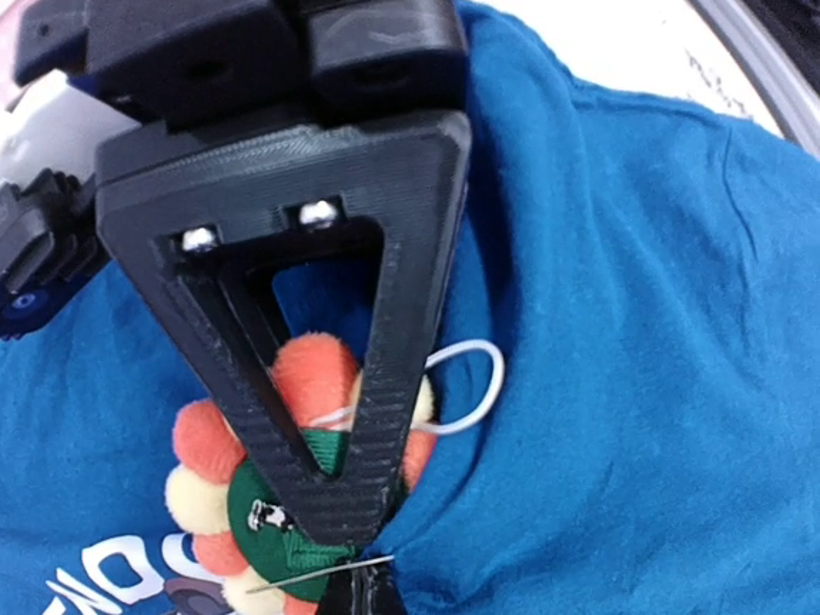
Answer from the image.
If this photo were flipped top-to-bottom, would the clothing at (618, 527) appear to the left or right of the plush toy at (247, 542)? right
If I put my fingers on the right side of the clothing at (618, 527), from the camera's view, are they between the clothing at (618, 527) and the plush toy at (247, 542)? no
